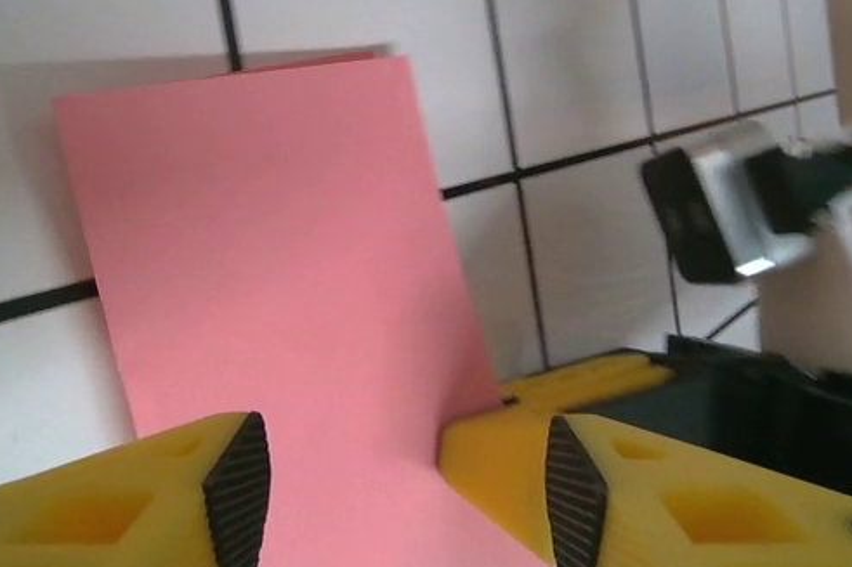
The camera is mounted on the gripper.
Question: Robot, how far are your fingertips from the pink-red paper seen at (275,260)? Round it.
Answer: approx. 8 centimetres

